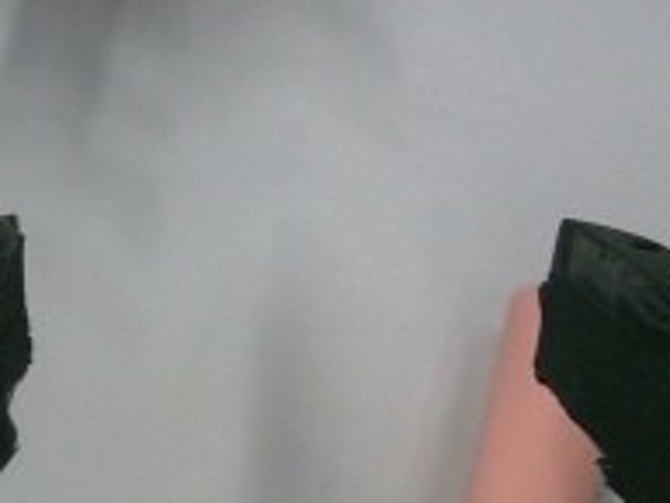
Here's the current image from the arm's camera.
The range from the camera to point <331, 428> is 20 centimeters.
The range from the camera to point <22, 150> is 24 centimeters.
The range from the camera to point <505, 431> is 17 centimeters.
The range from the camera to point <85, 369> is 20 centimeters.
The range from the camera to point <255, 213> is 23 centimeters.
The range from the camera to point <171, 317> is 21 centimeters.
